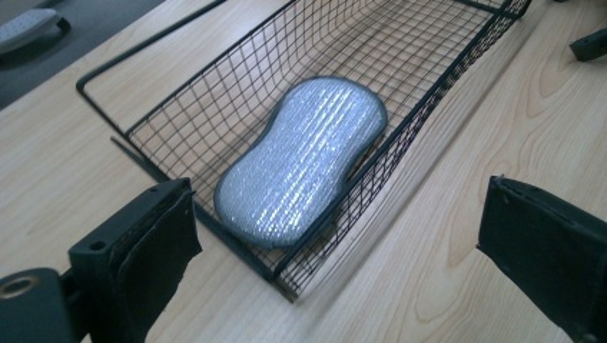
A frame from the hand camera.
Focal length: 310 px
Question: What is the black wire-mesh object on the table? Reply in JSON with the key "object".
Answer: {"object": "basket"}

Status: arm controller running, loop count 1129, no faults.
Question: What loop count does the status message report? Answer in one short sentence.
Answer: The reported loop count is 1129.

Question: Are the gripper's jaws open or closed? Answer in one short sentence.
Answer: The gripper's jaws are open.

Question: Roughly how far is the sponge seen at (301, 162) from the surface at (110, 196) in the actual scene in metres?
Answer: About 0.179m.

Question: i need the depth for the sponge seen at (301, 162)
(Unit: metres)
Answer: Looks like 0.244m.

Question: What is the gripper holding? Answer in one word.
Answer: Nothing

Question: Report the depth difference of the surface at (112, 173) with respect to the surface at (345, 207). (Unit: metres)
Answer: Roughly 0.052m farther from the camera.

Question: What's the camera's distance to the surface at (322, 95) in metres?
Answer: Approximately 0.279m.

